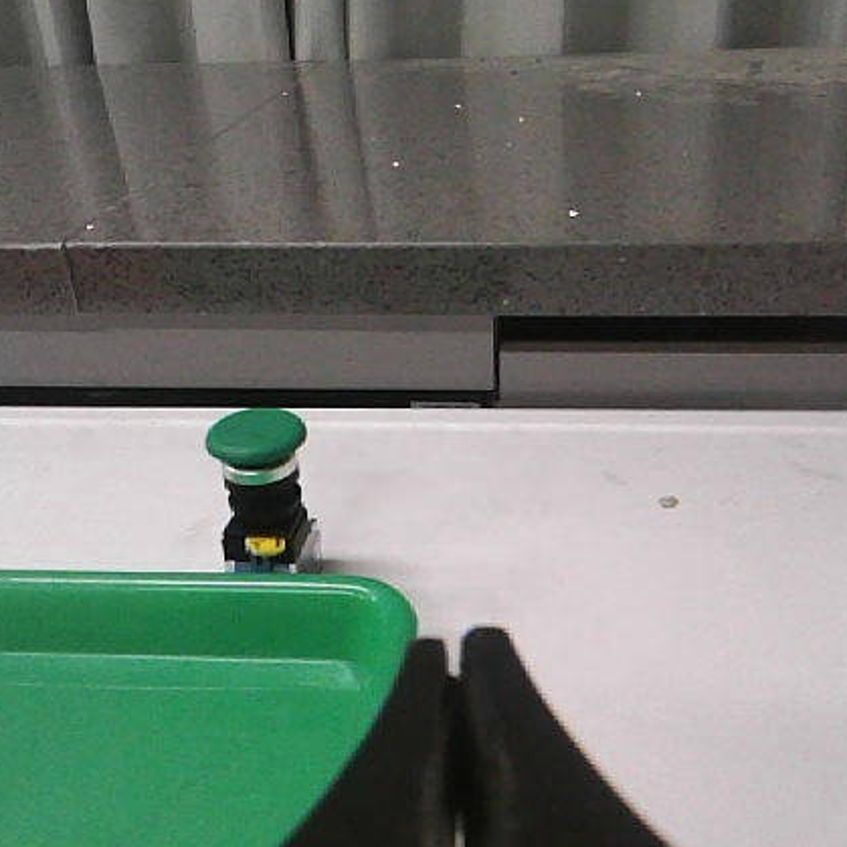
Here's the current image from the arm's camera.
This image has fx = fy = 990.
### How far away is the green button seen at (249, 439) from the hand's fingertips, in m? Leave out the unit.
0.272

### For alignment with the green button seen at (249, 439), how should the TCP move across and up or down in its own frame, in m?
0.080 left; 0.062 down

